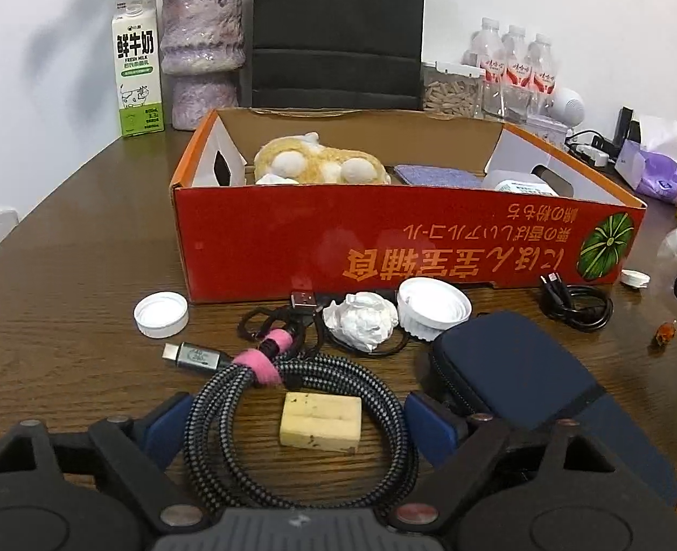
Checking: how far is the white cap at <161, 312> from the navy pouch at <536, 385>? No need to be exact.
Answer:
Approximately 19 cm.
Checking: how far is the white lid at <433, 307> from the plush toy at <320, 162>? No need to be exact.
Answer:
Approximately 15 cm.
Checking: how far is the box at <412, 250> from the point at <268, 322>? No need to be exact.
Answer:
Approximately 9 cm.
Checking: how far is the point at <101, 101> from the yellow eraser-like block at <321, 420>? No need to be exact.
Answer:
Approximately 74 cm.
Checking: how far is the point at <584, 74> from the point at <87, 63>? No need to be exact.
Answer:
Approximately 100 cm.
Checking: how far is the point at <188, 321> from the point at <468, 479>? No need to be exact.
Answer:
Approximately 18 cm.
